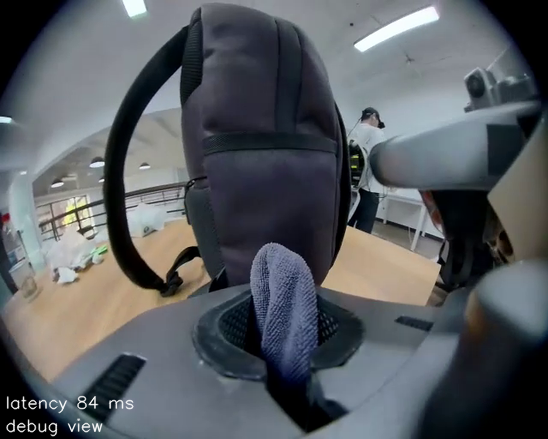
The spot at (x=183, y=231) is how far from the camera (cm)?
40.9 cm
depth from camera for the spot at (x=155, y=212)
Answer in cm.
41.6 cm
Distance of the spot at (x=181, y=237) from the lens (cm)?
36.5 cm
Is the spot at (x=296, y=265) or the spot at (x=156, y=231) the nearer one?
the spot at (x=296, y=265)
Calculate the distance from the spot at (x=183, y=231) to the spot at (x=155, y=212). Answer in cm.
17.3 cm
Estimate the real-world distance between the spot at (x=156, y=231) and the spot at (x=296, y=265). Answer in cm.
58.8 cm
